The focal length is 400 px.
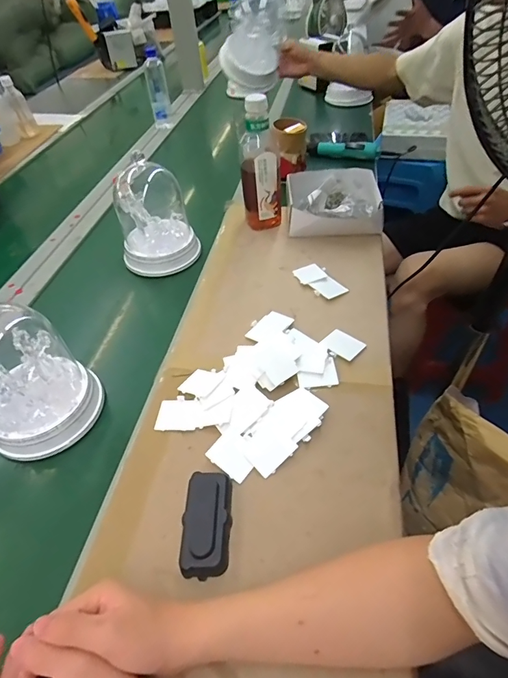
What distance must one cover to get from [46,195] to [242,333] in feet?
3.464

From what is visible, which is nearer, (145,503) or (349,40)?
(145,503)

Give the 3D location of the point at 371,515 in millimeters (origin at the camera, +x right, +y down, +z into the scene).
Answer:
(130, 195, 445)

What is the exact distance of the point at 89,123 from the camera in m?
2.081

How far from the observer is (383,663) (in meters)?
0.330

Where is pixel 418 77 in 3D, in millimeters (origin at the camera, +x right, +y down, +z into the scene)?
(437, -695, 1074)

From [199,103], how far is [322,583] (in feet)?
5.741

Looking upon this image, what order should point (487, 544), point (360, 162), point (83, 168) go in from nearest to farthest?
point (487, 544) < point (360, 162) < point (83, 168)

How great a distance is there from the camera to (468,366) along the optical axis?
2.492ft

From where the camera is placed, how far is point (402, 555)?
35.1 cm

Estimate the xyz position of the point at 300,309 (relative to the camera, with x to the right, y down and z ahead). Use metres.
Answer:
(0.079, -0.050, 0.681)

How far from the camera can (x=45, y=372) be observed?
20.45 inches

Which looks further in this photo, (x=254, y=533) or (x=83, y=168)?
(x=83, y=168)

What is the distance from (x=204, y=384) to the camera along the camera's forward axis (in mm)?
577

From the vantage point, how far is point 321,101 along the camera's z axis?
4.900ft

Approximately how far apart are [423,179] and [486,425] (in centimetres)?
106.0

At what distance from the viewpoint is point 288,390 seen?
1.853 ft

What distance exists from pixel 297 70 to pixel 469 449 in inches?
42.13

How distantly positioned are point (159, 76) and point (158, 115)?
0.387 feet

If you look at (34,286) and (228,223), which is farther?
(228,223)

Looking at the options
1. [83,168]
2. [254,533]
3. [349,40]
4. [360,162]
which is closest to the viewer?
[254,533]

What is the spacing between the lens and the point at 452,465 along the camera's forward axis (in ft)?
2.381

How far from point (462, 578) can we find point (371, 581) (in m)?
0.073
